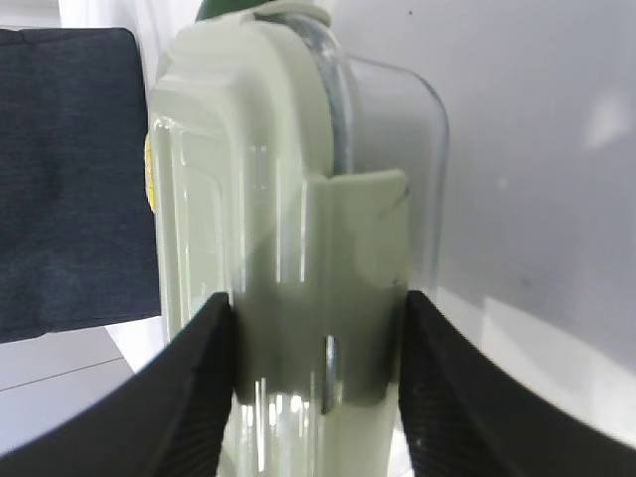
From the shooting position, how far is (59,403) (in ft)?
3.728

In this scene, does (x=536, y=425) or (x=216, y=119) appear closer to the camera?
(x=536, y=425)

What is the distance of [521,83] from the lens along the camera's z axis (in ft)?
0.367

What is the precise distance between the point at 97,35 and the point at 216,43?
0.314 metres

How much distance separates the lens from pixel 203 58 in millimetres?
119

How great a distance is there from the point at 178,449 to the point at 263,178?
4.9cm

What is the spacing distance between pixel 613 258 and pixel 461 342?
0.037m

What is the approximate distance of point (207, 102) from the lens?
4.28 inches

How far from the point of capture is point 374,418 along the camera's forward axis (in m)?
0.109

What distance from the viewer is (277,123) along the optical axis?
93 millimetres

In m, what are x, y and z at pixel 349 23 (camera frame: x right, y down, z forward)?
(0.010, -0.065, 0.162)

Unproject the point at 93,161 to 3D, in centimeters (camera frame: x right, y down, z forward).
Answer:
(-16.7, -4.4, 36.3)

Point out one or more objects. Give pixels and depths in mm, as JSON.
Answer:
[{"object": "lid clip", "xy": [348, 258], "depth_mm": 94}, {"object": "lunch box", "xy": [249, 179], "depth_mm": 97}]

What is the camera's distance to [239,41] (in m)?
0.106

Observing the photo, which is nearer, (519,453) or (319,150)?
(519,453)

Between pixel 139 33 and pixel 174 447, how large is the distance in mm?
380

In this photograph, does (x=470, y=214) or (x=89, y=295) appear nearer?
(x=470, y=214)

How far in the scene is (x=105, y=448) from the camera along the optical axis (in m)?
0.061
